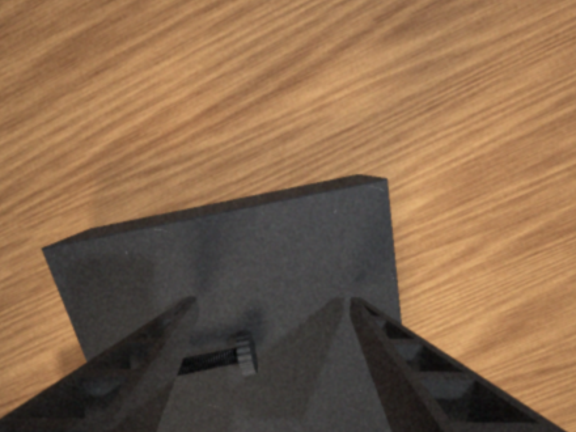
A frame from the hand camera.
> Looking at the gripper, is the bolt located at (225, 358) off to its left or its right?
left
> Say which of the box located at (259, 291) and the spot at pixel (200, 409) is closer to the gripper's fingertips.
box located at (259, 291)
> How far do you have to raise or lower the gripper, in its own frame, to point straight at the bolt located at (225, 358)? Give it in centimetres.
down 2.4
